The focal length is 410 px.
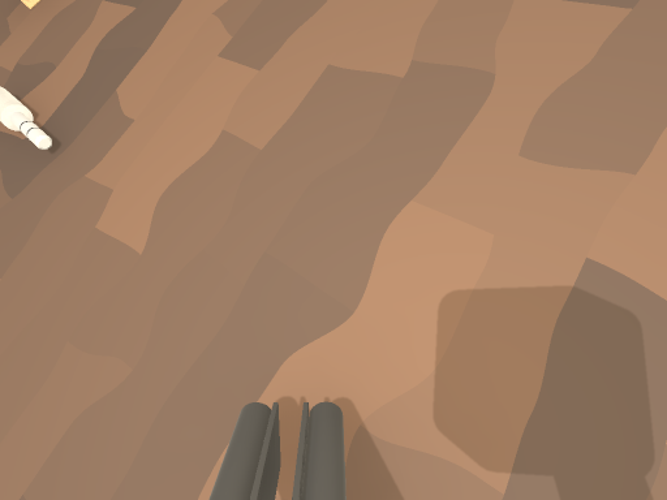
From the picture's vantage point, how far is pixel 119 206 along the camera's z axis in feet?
0.51

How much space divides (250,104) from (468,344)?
11.5cm

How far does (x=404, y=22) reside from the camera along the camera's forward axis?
0.15 meters

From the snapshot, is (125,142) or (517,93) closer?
(517,93)

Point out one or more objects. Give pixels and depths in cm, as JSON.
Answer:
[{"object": "plug", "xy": [20, 119], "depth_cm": 18.2}]

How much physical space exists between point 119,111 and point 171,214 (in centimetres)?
6.6

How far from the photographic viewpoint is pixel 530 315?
0.10 m

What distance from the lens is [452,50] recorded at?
137mm

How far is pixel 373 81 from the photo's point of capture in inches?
5.60

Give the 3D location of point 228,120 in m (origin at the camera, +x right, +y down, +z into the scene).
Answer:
(-0.040, -0.049, 0.156)

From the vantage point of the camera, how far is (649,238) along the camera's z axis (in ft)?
0.32

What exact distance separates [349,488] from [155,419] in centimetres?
6.0

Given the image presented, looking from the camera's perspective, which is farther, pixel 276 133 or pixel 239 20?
pixel 239 20

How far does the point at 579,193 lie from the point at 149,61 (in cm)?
18.0

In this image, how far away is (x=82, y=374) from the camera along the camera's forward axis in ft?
0.43

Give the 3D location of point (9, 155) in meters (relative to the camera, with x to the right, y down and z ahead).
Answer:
(-0.149, -0.044, 0.190)

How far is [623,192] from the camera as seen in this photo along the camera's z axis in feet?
0.34

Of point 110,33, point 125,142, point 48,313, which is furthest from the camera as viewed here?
point 110,33
